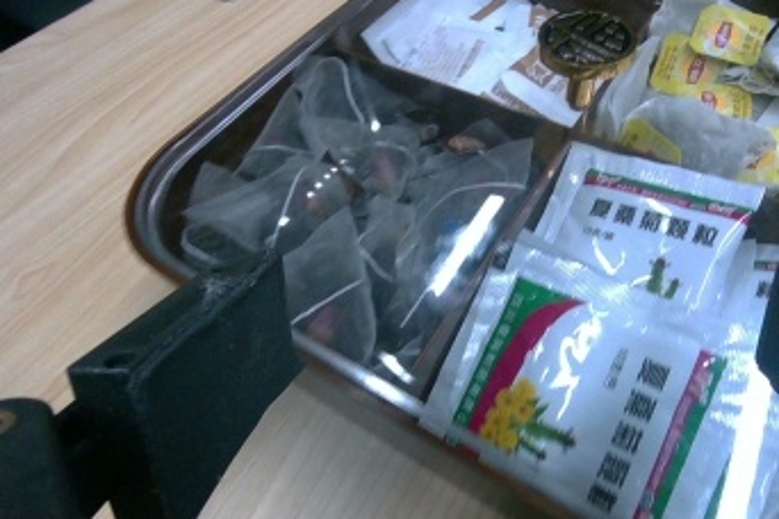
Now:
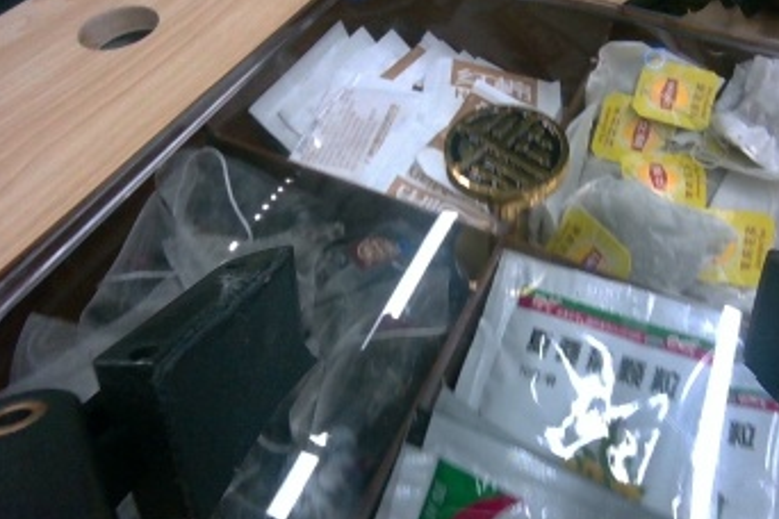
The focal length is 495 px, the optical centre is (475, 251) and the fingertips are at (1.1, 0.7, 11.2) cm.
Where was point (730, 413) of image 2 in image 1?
[759, 273]
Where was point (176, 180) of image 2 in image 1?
[307, 79]
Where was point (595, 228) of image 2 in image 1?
[652, 134]
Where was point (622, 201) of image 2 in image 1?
[677, 111]
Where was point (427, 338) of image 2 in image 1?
[510, 195]
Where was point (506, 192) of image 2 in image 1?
[586, 66]
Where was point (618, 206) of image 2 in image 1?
[672, 115]
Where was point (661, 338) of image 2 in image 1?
[704, 204]
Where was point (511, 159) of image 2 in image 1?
[591, 45]
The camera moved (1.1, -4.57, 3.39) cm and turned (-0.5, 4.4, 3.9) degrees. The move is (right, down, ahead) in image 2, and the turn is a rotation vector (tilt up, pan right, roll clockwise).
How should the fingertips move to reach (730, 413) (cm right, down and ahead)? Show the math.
In image 1: (759, 273)
Lens distortion: small
Corrected for the turn = (759, 273) rotated by (0.5, -4.4, -3.9) degrees = (711, 251)
Shift in y = 251 − 413 = -162 px
Pixels from centre = 251 − 251 = 0 px
Depth = (focal length × move down − pixels from centre × move ahead) / shift = (495 × (-4.57) − 0 × 3.39) / (-162) = (-2262.15 − 0) / (-162) = -2262.15 / (-162) = 14.0 cm
Right of the camera = (x − centre x) × depth / focal length = (730 − 475) × 14.0 / 495 = 7.2 cm
Down from the camera = (y − centre y) × depth / focal length = (413 − 251) × 14.0 / 495 = 4.6 cm
From the fingertips = (right, down, depth) − fingertips = (7.2, 4.6, 14.0) − (1.1, 0.7, 11.2) = (6.1, 3.9, 2.8) cm
Would the fingertips close on that exact spot? no
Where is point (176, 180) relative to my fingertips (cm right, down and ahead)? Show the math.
In image 1: (307, 79)
Lens distortion: small
Corrected for the turn = (307, 79) rotated by (0.5, -4.4, -3.9) degrees = (251, 82)
Shift in y = 82 − 180 = -98 px
Pixels from centre = 82 − 251 = -169 px
Depth = (focal length × move down − pixels from centre × move ahead) / shift = (495 × (-4.57) − (-169) × 3.39) / (-98) = (-2262.15 − (-572.91)) / (-98) = -1689.24 / (-98) = 17.2 cm
Right of the camera = (x − centre x) × depth / focal length = (176 − 475) × 17.2 / 495 = -10.4 cm
Down from the camera = (y − centre y) × depth / focal length = (180 − 251) × 17.2 / 495 = -2.5 cm
From the fingertips = (right, down, depth) − fingertips = (-10.4, -2.5, 17.2) − (1.1, 0.7, 11.2) = (-11.5, -3.2, 6.0) cm
Would the fingertips close on that exact spot? no
